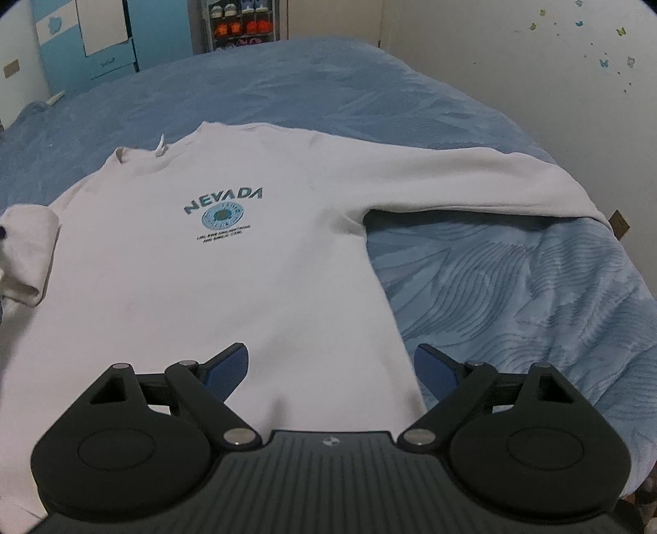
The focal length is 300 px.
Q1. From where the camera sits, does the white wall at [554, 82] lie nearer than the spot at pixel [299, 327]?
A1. nope

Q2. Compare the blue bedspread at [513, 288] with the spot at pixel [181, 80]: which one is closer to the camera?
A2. the blue bedspread at [513, 288]

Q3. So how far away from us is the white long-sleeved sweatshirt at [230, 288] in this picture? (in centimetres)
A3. about 26.4 centimetres

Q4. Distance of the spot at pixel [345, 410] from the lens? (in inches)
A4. about 7.9 inches

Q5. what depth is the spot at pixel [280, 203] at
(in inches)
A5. about 12.9 inches

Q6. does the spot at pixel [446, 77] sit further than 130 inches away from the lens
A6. nope

